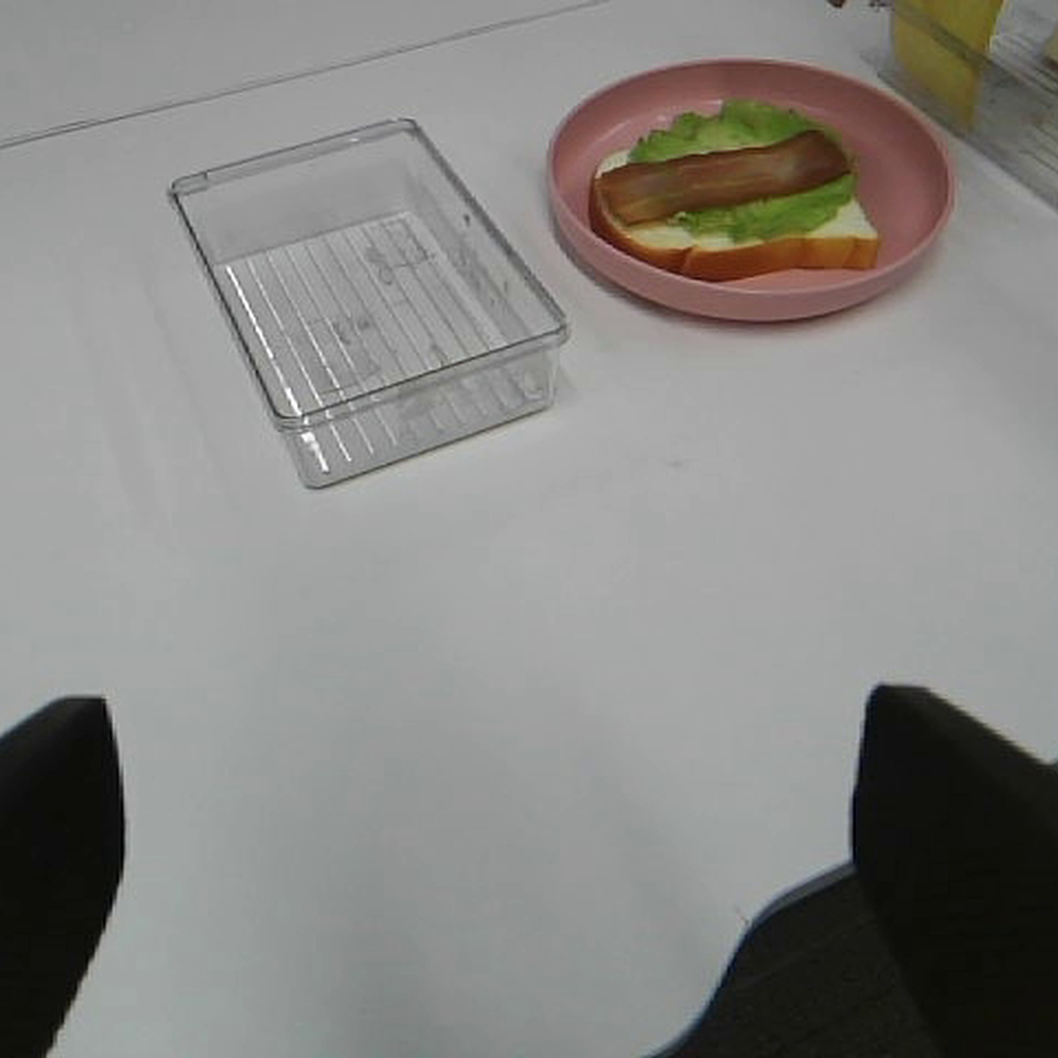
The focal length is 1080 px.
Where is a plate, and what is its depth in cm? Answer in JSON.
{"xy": [902, 159], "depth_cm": 58.4}
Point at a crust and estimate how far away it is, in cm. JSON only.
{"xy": [801, 252], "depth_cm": 54.2}
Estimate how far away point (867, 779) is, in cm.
11.8
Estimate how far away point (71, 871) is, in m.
0.107
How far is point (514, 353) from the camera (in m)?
0.459
